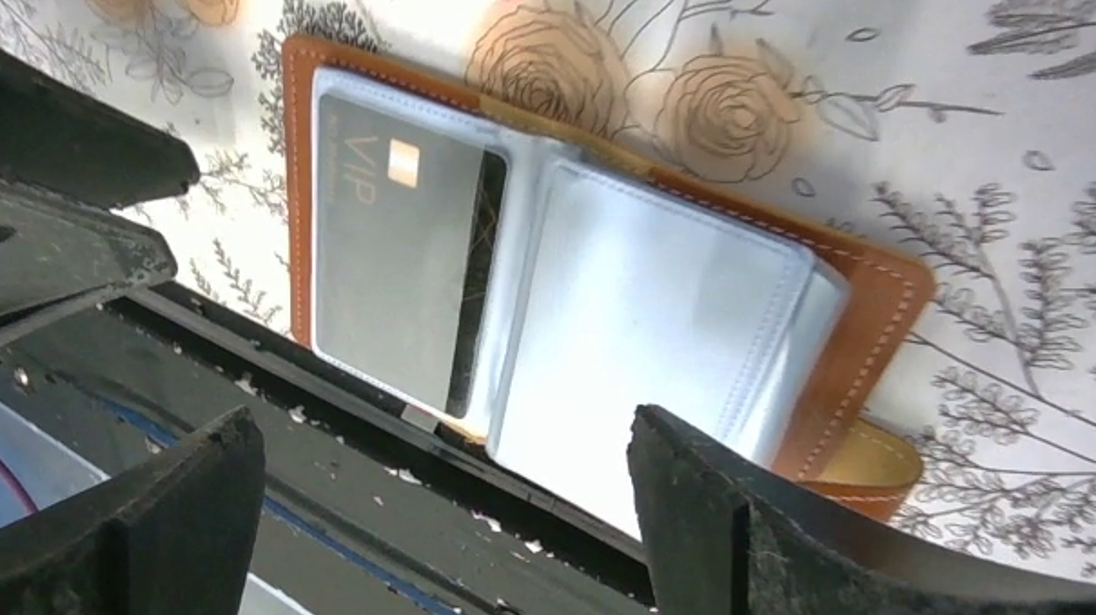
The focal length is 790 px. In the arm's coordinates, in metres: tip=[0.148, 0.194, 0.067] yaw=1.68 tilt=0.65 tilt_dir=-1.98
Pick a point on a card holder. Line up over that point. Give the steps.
Card holder: at (541, 285)
Going straight down, the gripper lands at: (572, 301)
Gap right in the picture ≈ -0.009 m
Gap up in the picture ≈ 0.002 m
Picture right, in the arm's axes = (cos(yaw), sin(yaw)) = (cos(1.68), sin(1.68)) = (-0.109, 0.994)
Picture up, in the arm's axes = (-sin(yaw), cos(yaw)) = (-0.994, -0.109)
Move = gap right × picture right + gap up × picture up = -0.009 × (-0.109, 0.994) + 0.002 × (-0.994, -0.109) = (-0.001, -0.009) m
New position = tip + move = (0.148, 0.194) + (-0.001, -0.009) = (0.147, 0.185) m
Length of the move = √((-0.001)² + (-0.009)²) = 0.009 m
Lined up before the move (within 0.02 m)? 0.009 < 0.02, so yes
